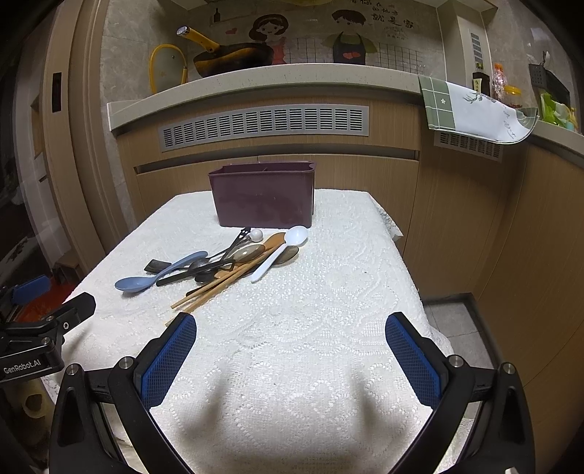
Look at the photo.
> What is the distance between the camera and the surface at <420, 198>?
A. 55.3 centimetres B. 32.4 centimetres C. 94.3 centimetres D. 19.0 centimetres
A
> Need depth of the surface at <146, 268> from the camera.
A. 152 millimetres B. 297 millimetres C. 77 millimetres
B
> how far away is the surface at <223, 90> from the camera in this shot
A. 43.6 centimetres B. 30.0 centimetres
A
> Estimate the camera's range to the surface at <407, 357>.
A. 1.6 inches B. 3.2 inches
B
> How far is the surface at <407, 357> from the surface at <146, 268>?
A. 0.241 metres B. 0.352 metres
B
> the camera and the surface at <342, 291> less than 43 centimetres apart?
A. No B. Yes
B
